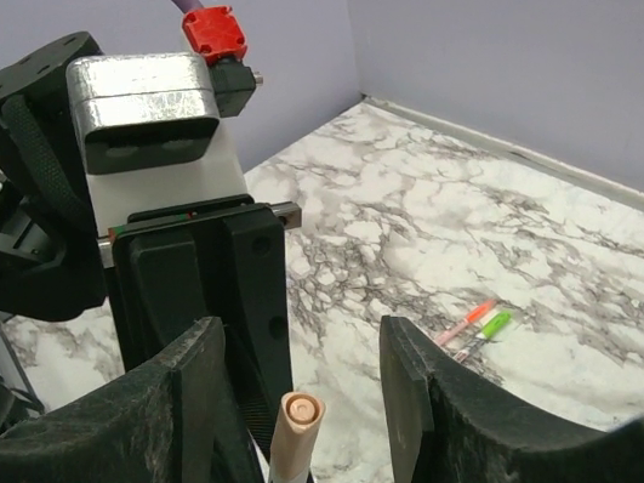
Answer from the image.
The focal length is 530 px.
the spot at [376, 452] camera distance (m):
0.51
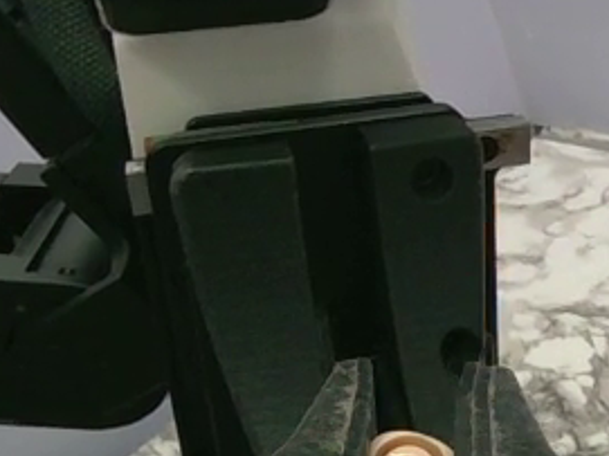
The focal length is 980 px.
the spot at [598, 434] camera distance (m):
0.60
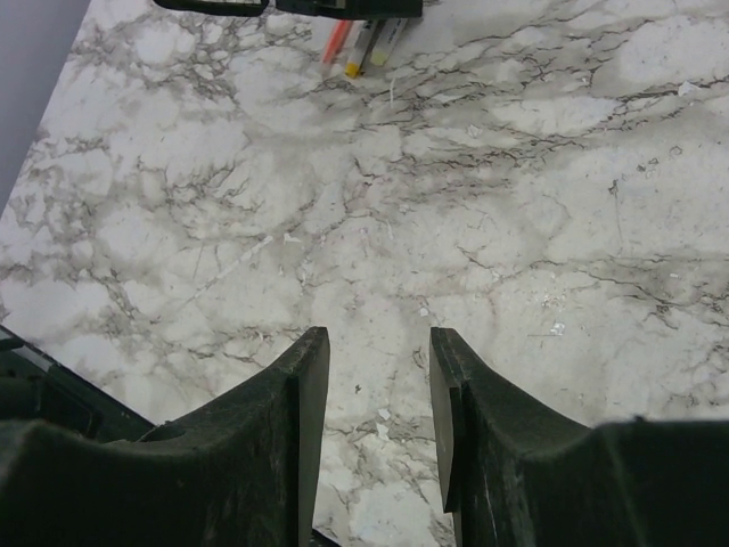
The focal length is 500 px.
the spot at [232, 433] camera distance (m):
0.07
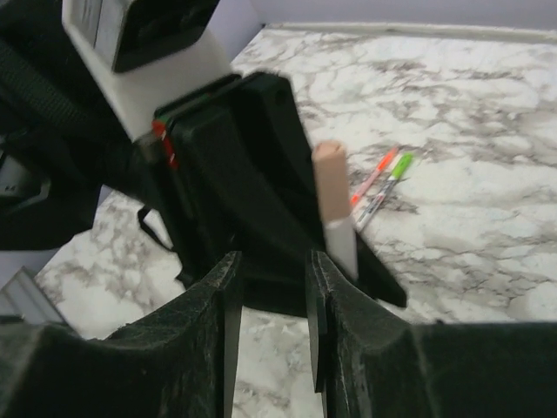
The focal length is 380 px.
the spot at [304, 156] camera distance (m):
0.17
